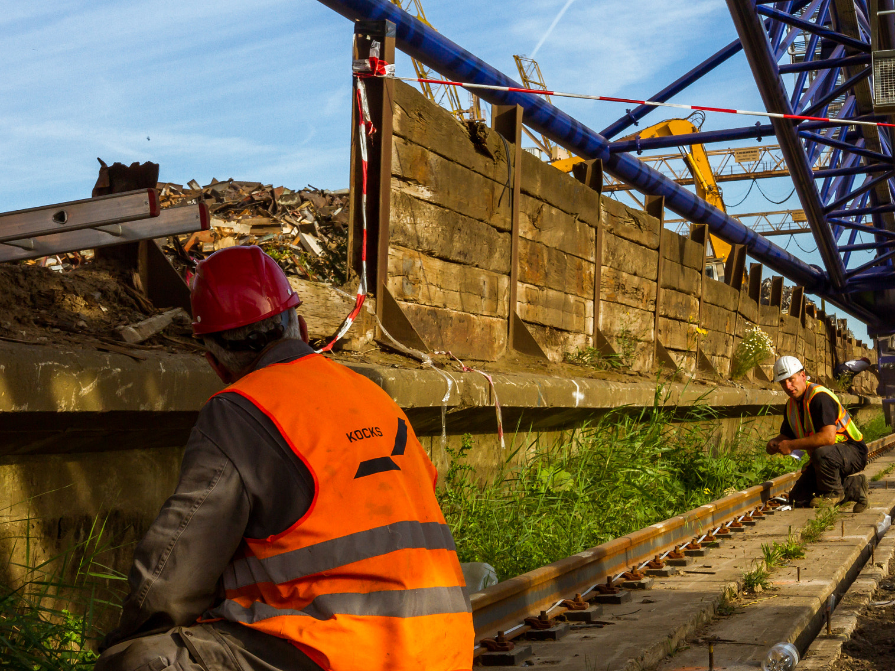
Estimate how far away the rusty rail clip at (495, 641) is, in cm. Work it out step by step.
Endpoints: (480, 643), (514, 643)
Physical span ≈ 14.4 cm
Span in pixels = 514 - 480 = 34 px
Focal length ≈ 980 px
Distance from the camera = focal length × physical span / span in pixels = 980 × 14.4 / 34 = 415.1 cm
